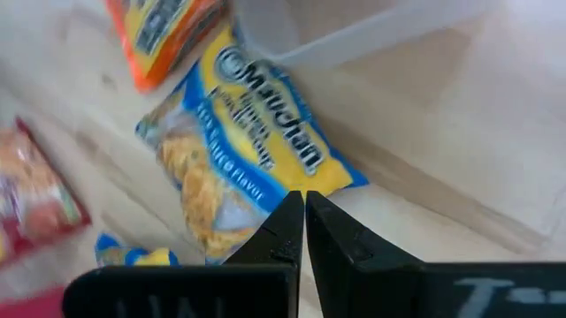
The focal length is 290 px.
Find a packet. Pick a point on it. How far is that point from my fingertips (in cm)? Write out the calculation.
Where the fingertips would meet: at (308, 207), depth ≈ 10.9 cm
Packet: at (233, 133), depth ≈ 18.0 cm
Forward = object depth - fingertip depth = 18.0 - 10.9 = 7.1 cm
Right of the fingertips ≈ -4.0 cm
Down from the fingertips ≈ -3.4 cm
Distance = √(forward² + right² + down²) = √(7.1² + (-4.0)² + (-3.4)²) = 8.8 cm
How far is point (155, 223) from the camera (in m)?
0.254
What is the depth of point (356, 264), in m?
0.057
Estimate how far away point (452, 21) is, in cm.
15.4
